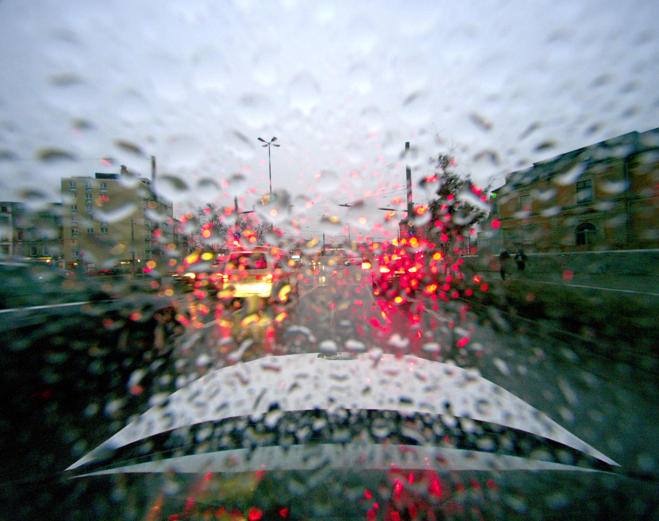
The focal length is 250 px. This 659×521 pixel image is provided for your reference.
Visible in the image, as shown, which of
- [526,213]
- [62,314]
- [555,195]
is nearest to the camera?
[62,314]

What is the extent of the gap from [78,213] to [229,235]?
6646 centimetres

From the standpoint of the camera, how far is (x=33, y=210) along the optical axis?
186 ft

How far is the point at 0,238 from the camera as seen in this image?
5512 centimetres

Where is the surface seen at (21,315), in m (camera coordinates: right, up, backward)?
(-2.60, -0.46, -2.05)

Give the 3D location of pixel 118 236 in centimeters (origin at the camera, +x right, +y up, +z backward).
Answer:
(-5259, 531, -6010)

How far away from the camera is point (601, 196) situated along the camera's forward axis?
26750 mm

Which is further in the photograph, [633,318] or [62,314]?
[633,318]

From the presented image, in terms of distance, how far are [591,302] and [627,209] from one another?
3325 cm

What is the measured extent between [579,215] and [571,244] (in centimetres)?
331

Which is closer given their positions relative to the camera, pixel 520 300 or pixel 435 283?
pixel 520 300

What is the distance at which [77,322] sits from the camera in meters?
2.45

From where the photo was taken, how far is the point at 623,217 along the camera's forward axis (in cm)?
2535

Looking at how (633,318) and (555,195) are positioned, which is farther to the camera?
(555,195)

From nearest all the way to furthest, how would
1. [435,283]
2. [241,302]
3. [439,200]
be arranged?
1. [241,302]
2. [439,200]
3. [435,283]

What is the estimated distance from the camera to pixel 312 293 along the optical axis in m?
11.5

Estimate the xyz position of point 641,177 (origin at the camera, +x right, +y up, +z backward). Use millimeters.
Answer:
(30813, 8094, -24720)

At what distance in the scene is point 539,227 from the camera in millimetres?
32545

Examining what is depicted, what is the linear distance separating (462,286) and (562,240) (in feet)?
100

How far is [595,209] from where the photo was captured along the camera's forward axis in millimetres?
27010

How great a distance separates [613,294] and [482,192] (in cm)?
661

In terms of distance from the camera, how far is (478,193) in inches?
420

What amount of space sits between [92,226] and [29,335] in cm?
7972
